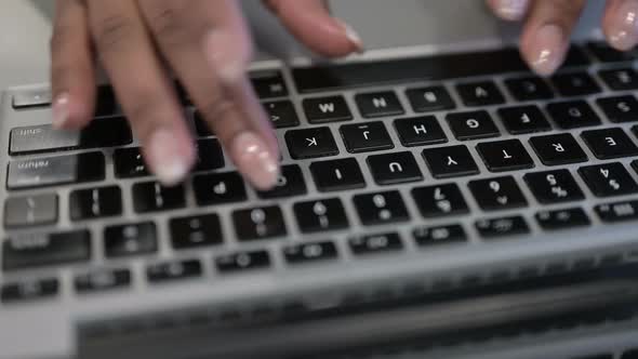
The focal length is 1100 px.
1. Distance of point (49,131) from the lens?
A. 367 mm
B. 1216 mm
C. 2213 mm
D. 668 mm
A.
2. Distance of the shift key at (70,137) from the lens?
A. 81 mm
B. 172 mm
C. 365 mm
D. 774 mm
C.
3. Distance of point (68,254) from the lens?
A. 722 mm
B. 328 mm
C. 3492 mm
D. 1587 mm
B.
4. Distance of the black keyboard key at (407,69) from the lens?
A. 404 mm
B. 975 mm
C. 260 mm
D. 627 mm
A.
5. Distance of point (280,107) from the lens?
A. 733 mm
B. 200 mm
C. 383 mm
C.
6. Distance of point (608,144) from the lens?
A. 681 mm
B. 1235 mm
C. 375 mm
C.
